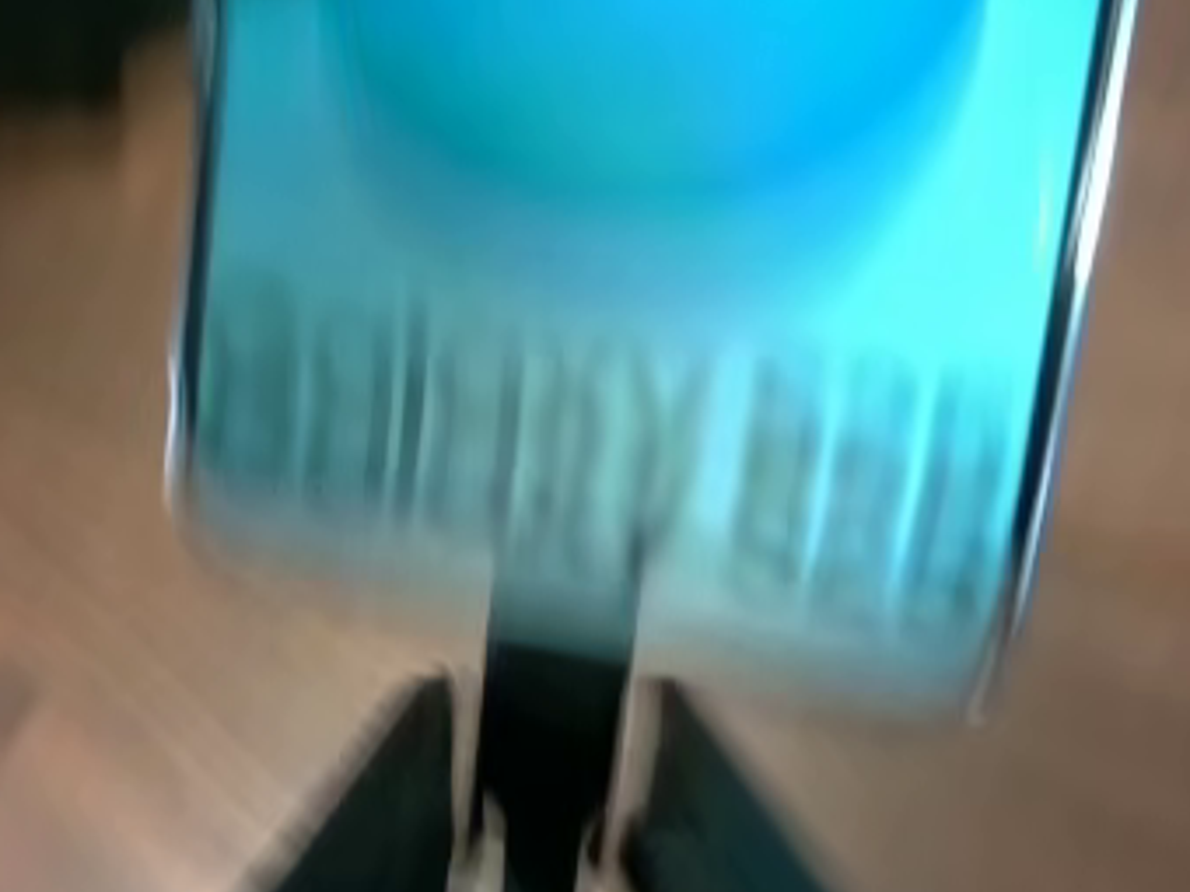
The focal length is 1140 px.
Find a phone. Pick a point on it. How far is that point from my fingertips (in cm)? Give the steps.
Where the fingertips would meet: at (550, 729), depth ≈ 9.5 cm
Phone: at (659, 15), depth ≈ 8.2 cm
Ahead = object depth - fingertip depth = 8.2 - 9.5 = -1.3 cm
Right of the fingertips ≈ 0.8 cm
Down from the fingertips ≈ -5.6 cm
Straight-line distance = √(ahead² + right² + down²) = √((-1.3)² + 0.8² + (-5.6)²) = 5.8 cm
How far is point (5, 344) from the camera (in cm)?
67.5
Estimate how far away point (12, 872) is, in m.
0.532
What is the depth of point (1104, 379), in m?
0.352
